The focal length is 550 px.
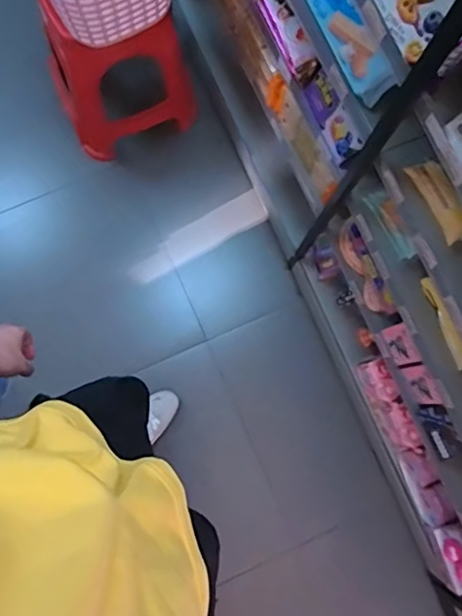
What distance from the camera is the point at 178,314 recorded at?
5.384 feet

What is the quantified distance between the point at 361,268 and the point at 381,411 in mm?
406

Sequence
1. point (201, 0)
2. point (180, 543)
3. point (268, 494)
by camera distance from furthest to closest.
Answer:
point (268, 494), point (201, 0), point (180, 543)

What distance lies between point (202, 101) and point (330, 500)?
4.186ft

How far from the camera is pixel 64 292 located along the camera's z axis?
5.365 feet

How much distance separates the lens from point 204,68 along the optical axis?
165.2cm

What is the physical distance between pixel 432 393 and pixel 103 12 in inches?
39.82

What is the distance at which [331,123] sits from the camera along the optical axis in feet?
3.362

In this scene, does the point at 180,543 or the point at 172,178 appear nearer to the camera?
the point at 180,543

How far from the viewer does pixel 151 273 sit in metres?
1.649

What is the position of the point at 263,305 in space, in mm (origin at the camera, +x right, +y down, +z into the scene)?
(94, -8, 1619)

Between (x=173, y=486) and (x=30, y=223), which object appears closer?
(x=173, y=486)

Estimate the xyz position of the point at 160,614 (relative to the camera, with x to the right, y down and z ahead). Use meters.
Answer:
(-0.053, 0.228, 0.412)

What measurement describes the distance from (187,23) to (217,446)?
129.6cm

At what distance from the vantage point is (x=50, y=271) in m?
1.639

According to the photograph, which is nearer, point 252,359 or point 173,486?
point 173,486

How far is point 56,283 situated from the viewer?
5.373ft

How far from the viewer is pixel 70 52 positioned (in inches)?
50.03

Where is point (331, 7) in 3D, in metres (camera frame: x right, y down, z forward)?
(0.162, -0.483, 0.869)

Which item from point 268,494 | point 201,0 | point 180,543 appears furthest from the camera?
point 268,494

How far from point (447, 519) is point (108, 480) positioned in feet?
3.610

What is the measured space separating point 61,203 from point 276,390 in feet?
2.882

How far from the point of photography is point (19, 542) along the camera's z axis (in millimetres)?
357
